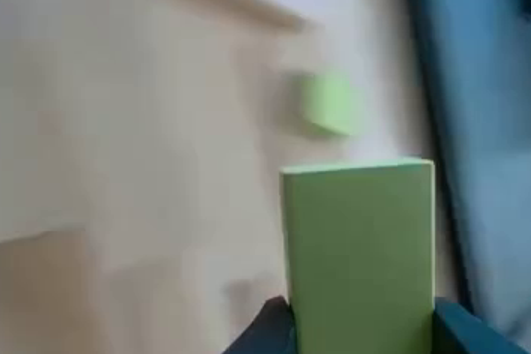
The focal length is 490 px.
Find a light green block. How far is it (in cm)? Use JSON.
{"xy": [329, 110], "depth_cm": 26.5}
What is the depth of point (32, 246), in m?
0.175
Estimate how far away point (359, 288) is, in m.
0.098
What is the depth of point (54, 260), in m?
0.180
